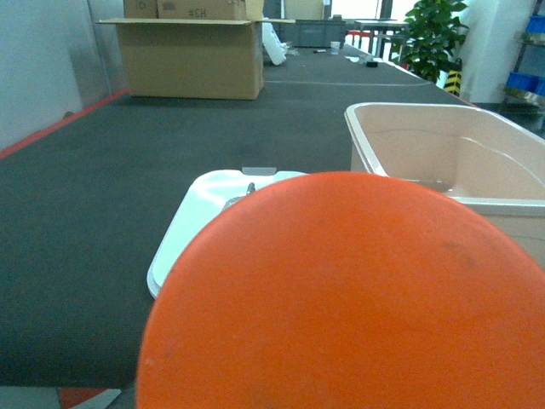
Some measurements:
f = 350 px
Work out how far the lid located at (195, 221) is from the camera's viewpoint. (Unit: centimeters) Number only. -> 50.7
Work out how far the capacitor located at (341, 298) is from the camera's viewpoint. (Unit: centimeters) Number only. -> 6.4
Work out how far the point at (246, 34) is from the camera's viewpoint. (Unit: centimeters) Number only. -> 109.6
